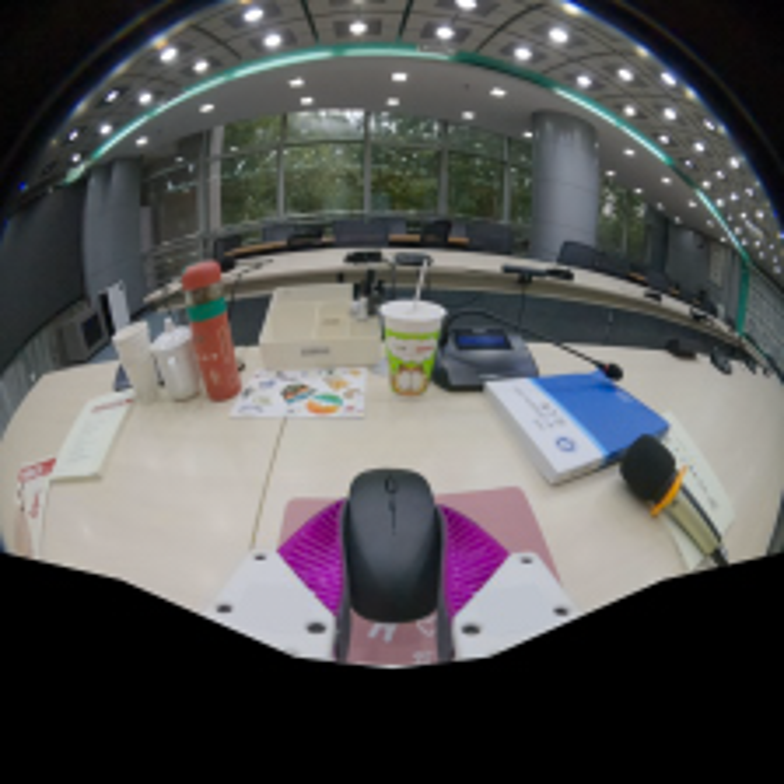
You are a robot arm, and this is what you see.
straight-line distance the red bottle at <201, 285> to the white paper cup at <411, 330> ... 0.310 metres
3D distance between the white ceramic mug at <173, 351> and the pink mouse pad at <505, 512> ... 0.515 metres
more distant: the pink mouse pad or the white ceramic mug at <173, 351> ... the white ceramic mug
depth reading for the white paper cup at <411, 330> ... 0.400 metres
